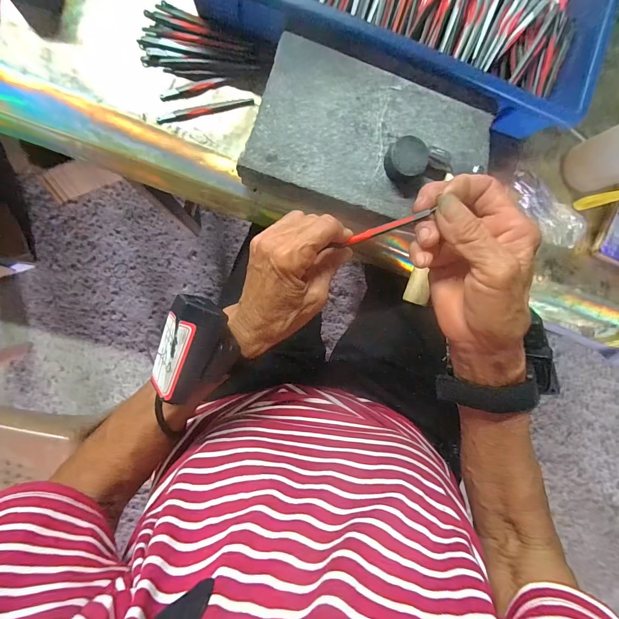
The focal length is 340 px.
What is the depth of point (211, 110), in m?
0.352
